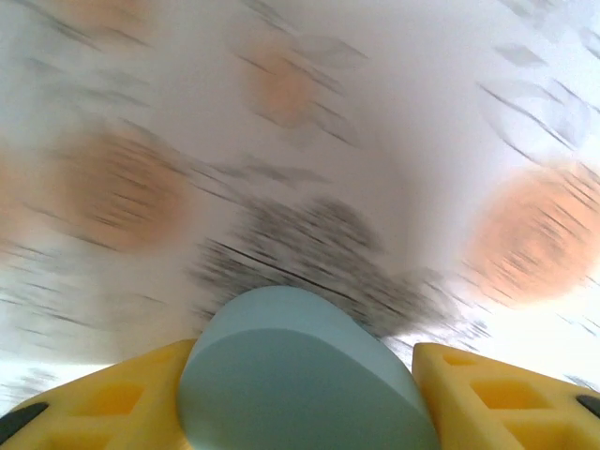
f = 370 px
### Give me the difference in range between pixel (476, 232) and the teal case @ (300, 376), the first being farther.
2.5 centimeters.

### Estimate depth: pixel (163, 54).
7.2 centimeters.

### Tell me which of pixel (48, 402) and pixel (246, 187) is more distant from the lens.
Pixel (246, 187).

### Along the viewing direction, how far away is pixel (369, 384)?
6.8 centimeters.

